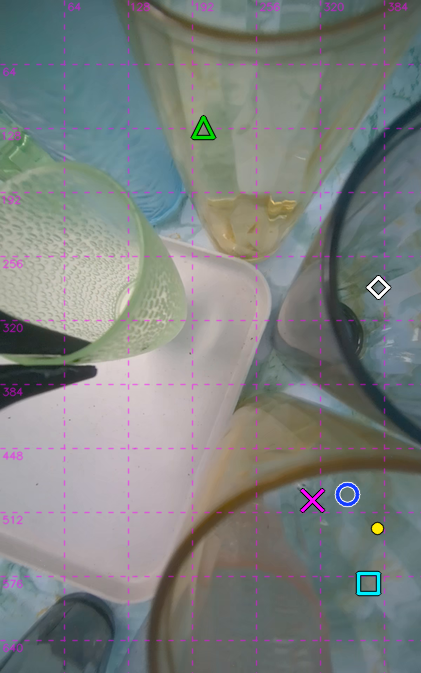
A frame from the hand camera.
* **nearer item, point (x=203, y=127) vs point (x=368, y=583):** point (x=203, y=127)
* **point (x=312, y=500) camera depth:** 0.180 metres
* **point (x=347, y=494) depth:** 0.179 metres
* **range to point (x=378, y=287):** 0.180 metres
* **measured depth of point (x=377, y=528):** 0.177 metres
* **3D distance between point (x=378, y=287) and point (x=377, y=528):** 0.182 metres
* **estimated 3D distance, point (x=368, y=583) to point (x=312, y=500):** 0.073 metres
